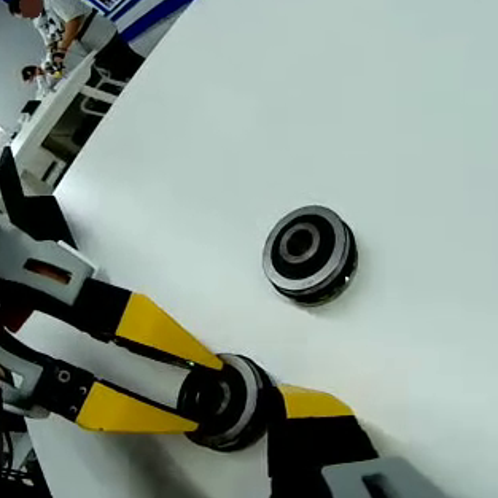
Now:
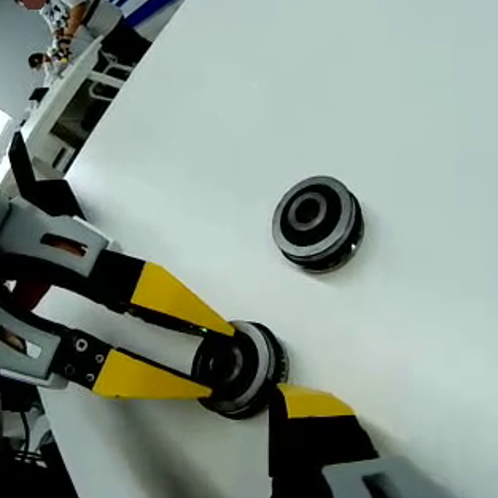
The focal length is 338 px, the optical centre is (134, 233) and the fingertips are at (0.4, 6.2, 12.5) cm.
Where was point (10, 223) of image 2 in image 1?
out of view
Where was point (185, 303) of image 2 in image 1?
[171, 335]
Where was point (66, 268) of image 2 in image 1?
[49, 295]
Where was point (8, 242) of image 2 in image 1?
out of view
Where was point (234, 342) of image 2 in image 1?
[222, 376]
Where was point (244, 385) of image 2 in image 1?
[232, 419]
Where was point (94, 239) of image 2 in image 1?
[79, 266]
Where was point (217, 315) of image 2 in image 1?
[204, 348]
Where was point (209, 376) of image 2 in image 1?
[195, 410]
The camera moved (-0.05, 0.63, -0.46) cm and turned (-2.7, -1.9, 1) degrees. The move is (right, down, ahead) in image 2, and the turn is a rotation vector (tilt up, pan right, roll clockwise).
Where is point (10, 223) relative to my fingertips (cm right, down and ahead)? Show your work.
Match in image 1: out of view, so can't triangulate
Depth ~ 16.1 cm
Right of the camera ~ -6.2 cm
Down from the camera ~ -0.5 cm
From the fingertips = (right, down, depth) - fingertips = (-6.2, -0.5, 16.1) - (0.4, 6.2, 12.5) = (-6.6, -6.7, 3.6) cm
Would the fingertips close on that exact spot? no
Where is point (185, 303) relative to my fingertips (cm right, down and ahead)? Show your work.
Match in image 1: (171, 335)
Lens distortion: too large to triangulate
Depth ~ 13.5 cm
Right of the camera = (x - centre x) * depth / focal length = (185 - 134) * 13.5 / 338 = 2.0 cm
Down from the camera = (y - centre y) * depth / focal length = (303 - 233) * 13.5 / 338 = 2.8 cm
From the fingertips = (right, down, depth) - fingertips = (2.0, 2.8, 13.5) - (0.4, 6.2, 12.5) = (1.6, -3.4, 1.0) cm
Would the fingertips close on that exact spot? no
